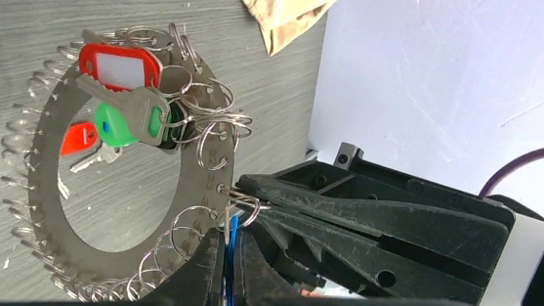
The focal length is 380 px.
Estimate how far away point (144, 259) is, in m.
0.173
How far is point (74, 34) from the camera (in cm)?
27.6
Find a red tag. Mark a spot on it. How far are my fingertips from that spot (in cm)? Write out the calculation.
Where the fingertips would meet: at (226, 235), depth ≈ 14.9 cm
Red tag: at (121, 67), depth ≈ 16.0 cm
Forward = object depth - fingertip depth = 16.0 - 14.9 = 1.1 cm
Right of the fingertips ≈ -4.4 cm
Down from the fingertips ≈ -6.9 cm
Straight-line distance = √(forward² + right² + down²) = √(1.1² + (-4.4)² + (-6.9)²) = 8.3 cm
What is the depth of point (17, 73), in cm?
25.1
